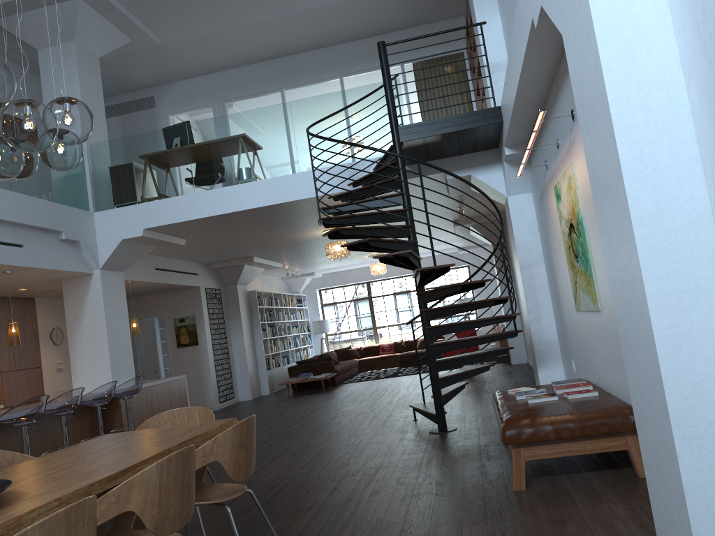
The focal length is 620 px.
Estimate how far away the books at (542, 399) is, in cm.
477.4
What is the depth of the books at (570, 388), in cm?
502.9
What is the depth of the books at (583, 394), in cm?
470.3
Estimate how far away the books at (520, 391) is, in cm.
536.5
